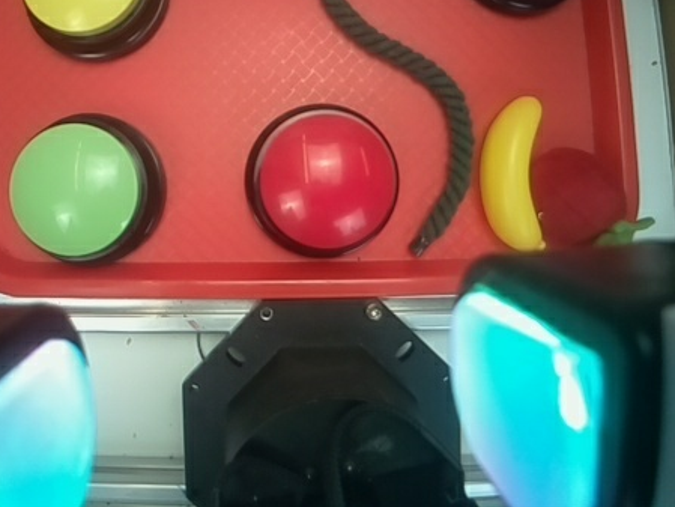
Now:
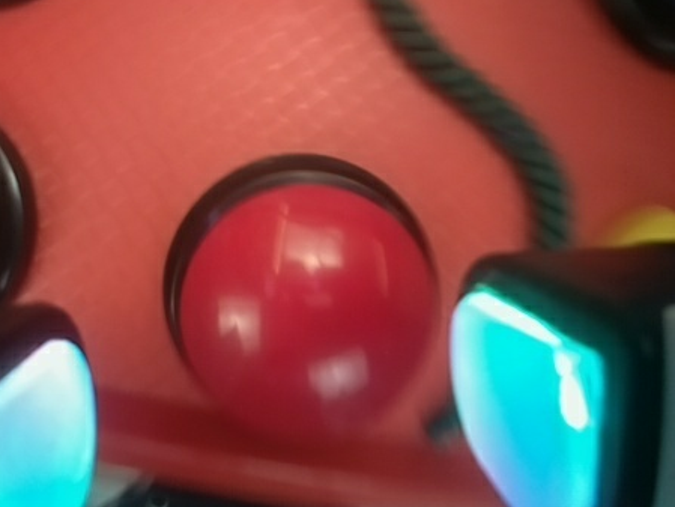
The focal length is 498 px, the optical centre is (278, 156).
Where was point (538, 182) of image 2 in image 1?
[446, 95]
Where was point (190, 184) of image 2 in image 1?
[247, 136]
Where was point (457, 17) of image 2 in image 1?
[383, 12]
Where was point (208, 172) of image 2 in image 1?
[256, 128]
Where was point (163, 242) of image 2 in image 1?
[238, 172]
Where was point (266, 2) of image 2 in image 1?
[271, 26]
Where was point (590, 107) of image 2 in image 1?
[473, 49]
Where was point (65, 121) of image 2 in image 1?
[170, 114]
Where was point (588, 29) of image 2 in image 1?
[464, 3]
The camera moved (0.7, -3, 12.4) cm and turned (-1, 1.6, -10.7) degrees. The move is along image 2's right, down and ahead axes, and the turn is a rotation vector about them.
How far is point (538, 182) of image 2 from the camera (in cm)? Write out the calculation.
In image 1: (446, 95)
Lens distortion: small
Corrected for the turn = (446, 95) rotated by (1, -1.6, 10.7) degrees = (440, 118)
Shift in x = 440 - 538 = -98 px
Pixels from centre = 440 - 278 = 162 px
Depth = (focal length · move right - pixels from centre · move ahead) / shift = (498 · 0.7 - 162 · 12.4) / (-98) = (348.6 - 2008.8) / (-98) = -1660.2 / (-98) = 16.9 cm
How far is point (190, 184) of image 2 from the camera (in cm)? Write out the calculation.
In image 1: (247, 136)
Lens distortion: small
Corrected for the turn = (247, 136) rotated by (1, -1.6, 10.7) degrees = (238, 121)
Shift in y = 121 - 184 = -63 px
Pixels from centre = 121 - 156 = -35 px
Depth = (focal length · move down - pixels from centre · move ahead) / shift = (498 · (-3) - (-35) · 12.4) / (-63) = (-1494 - (-434)) / (-63) = -1060 / (-63) = 16.8 cm
